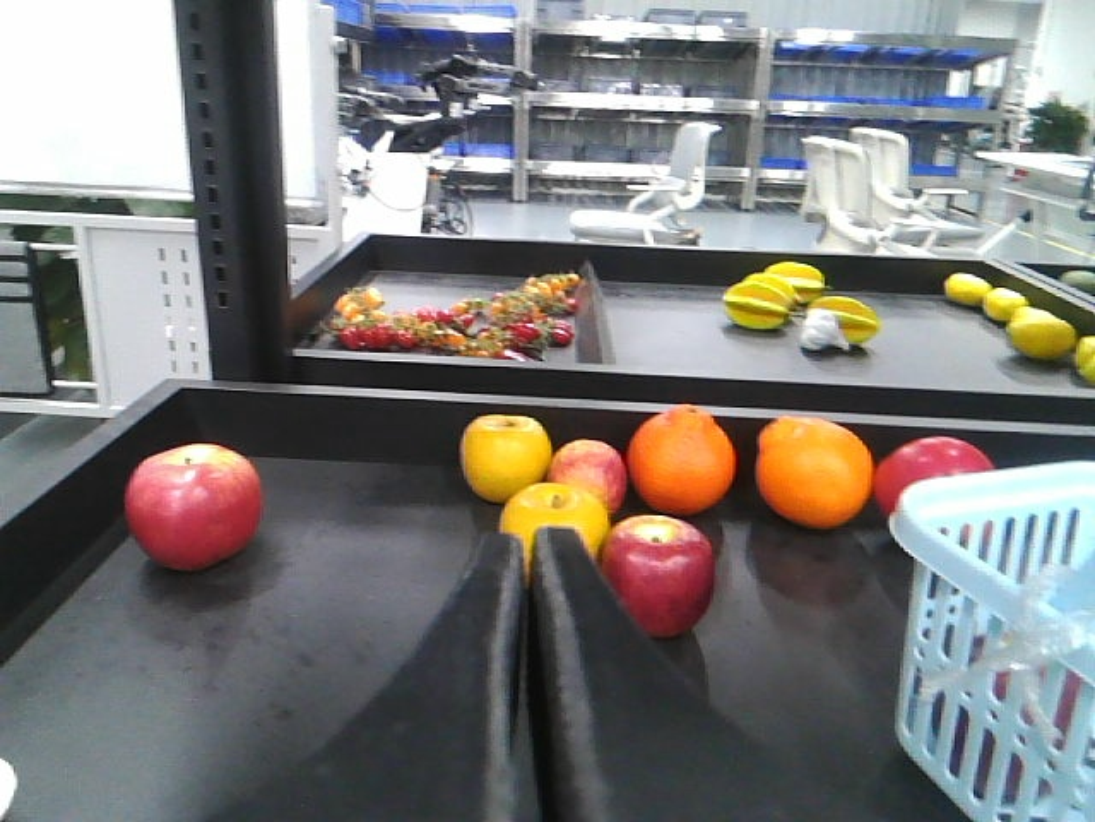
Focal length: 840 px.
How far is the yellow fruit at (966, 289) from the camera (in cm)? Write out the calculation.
Real size ~ 7.4 cm
Edges: (944, 282), (985, 295)
Apparent size = sqrt((985 - 944)**2 + (295 - 282)**2) = 43 px
Distance = focal length * real size / apparent size = 840 * 7.4 / 43 = 144.6 cm
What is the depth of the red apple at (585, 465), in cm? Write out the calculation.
Real size ~ 6.9 cm
Edges: (556, 450), (627, 488)
Apparent size = sqrt((627 - 556)**2 + (488 - 450)**2) = 81 px
Distance = focal length * real size / apparent size = 840 * 6.9 / 81 = 71.6 cm
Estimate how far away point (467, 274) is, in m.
1.575
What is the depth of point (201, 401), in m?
0.812
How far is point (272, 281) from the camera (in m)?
0.853
